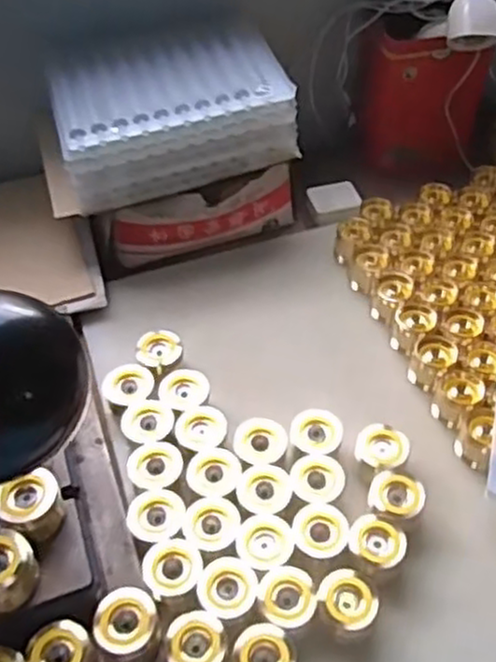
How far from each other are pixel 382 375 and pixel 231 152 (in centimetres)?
25.8

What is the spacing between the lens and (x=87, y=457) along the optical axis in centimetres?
61.7

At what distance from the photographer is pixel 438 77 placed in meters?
0.805

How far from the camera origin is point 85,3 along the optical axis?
2.386 ft

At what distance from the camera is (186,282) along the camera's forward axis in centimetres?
77.8

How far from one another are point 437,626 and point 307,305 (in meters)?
0.323

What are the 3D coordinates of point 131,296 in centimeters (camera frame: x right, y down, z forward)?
(-12.0, -3.7, 75.8)

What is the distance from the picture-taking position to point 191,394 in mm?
639

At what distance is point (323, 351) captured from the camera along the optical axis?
704mm

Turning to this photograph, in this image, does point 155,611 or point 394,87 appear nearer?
point 155,611

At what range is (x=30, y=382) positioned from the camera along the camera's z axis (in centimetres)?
13.8

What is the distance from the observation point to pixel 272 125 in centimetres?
69.4

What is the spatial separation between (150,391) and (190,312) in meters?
0.130

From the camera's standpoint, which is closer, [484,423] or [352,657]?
[352,657]

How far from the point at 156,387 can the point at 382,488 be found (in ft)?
0.683

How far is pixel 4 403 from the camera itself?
0.452 feet

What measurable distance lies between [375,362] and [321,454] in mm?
133

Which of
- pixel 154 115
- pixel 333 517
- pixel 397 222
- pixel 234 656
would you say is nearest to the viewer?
pixel 234 656

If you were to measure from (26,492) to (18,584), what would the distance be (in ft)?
0.192

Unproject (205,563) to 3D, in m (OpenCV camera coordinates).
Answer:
(-0.030, 0.164, 0.540)

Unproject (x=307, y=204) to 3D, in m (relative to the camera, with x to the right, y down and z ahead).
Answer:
(0.069, -0.147, 0.837)

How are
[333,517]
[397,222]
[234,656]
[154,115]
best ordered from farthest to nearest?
[397,222] → [154,115] → [333,517] → [234,656]

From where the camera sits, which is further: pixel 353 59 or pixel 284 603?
pixel 353 59
